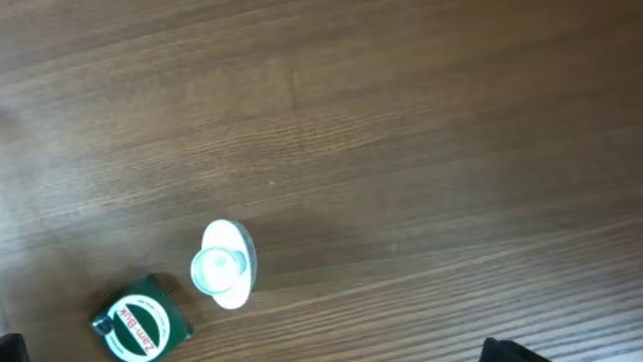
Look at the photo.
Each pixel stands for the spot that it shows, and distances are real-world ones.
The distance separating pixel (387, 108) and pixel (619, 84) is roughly 20.5 cm.
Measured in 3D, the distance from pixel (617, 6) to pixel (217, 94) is 36.7 cm.
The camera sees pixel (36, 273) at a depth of 39.2 cm.
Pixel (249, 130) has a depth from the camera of 41.8 cm.
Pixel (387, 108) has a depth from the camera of 42.8 cm.
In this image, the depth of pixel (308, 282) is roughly 40.8 cm.
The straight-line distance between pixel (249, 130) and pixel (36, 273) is 23.3 cm.
